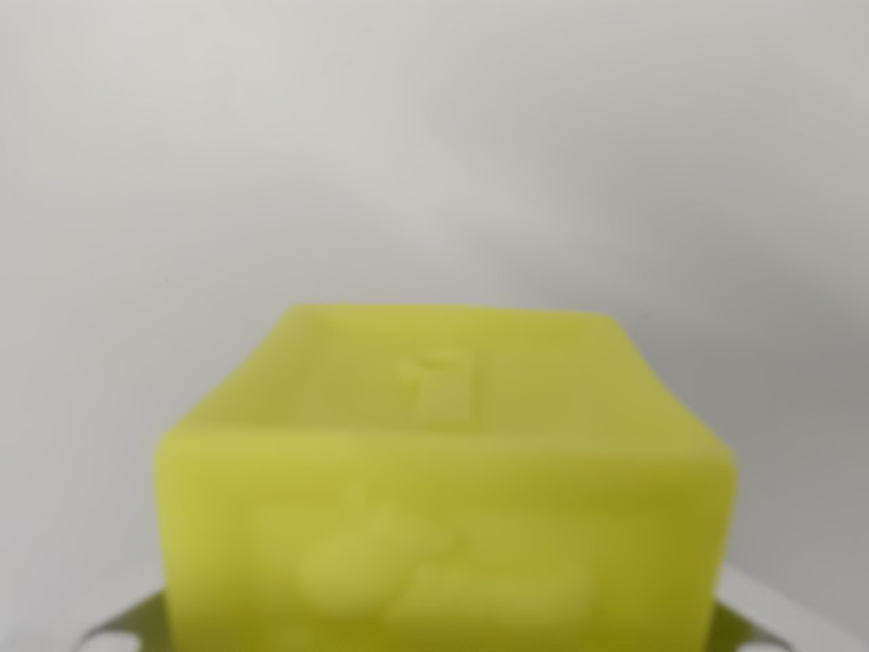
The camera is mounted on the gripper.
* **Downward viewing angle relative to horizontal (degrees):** 75
